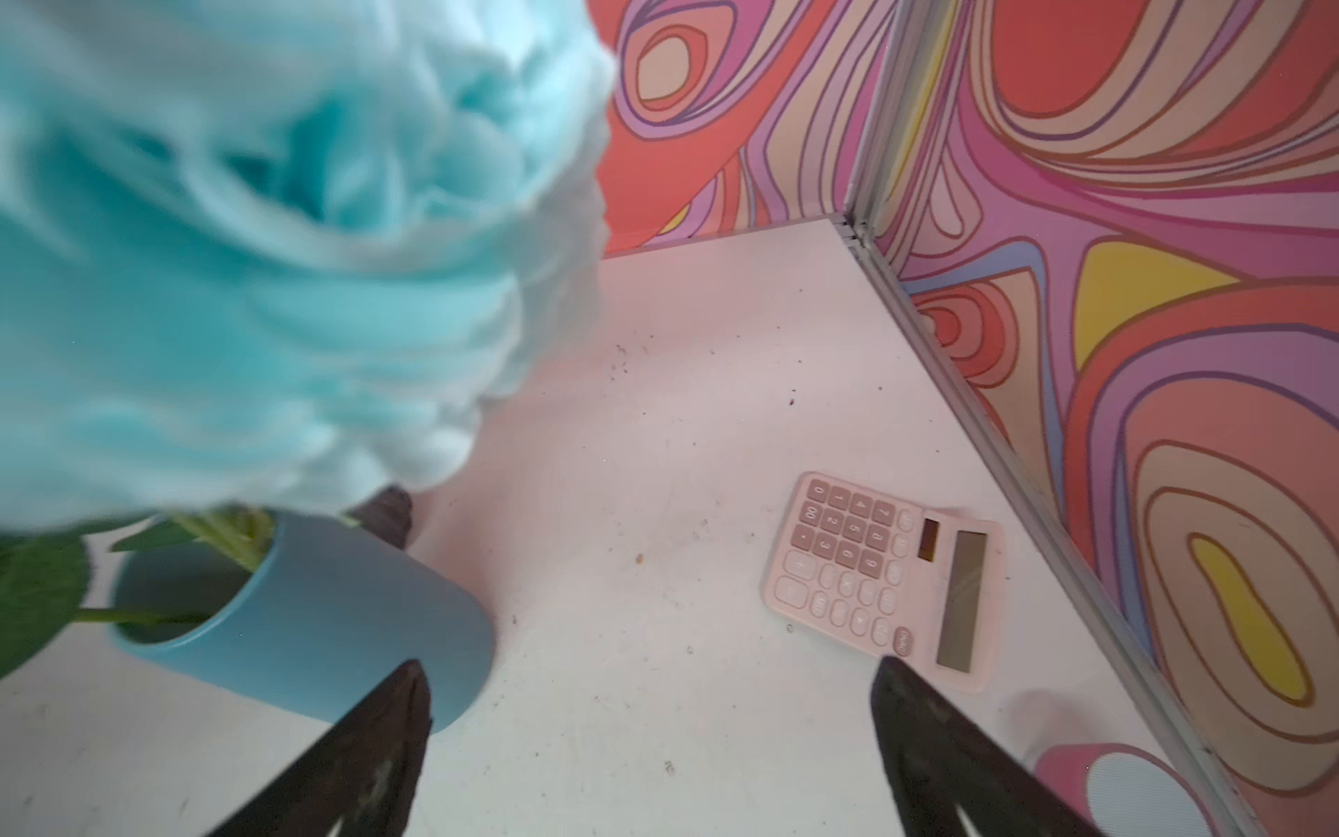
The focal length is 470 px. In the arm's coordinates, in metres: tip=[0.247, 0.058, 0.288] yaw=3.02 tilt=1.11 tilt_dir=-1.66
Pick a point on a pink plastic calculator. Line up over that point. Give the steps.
Pink plastic calculator: at (892, 579)
Spot straight below the gripper: (675, 761)
Error right in the image ≈ 0.163 m
Error up in the image ≈ 0.102 m
Image right, in the arm's axes = (cos(yaw), sin(yaw)) = (cos(3.02), sin(3.02)) = (-0.993, 0.121)
Image up, in the arm's axes = (-sin(yaw), cos(yaw)) = (-0.121, -0.993)
Move = error right * image right + error up * image up = 0.163 * (-0.993, 0.121) + 0.102 * (-0.121, -0.993) = (-0.174, -0.082) m
New position = tip + move = (0.247, 0.058) + (-0.174, -0.082) = (0.073, -0.024) m
Length of the move = sqrt((-0.174)^2 + (-0.082)^2) = 0.192 m
Lined up before moving (within 0.02 m)? 0.192 >= 0.02, so no
